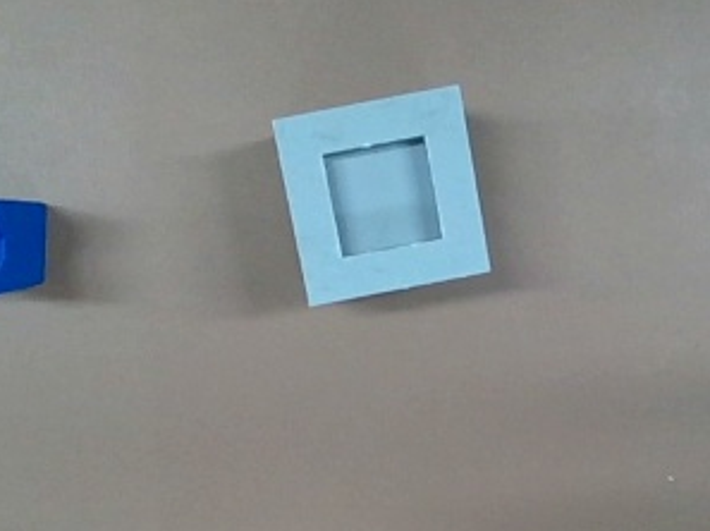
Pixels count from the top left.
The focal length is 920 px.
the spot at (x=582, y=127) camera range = 524 millimeters
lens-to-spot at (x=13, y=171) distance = 518 millimeters
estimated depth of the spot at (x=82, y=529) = 527 millimeters
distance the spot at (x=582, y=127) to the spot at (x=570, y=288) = 90 millimeters
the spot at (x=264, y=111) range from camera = 520 millimeters
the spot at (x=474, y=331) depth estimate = 528 millimeters
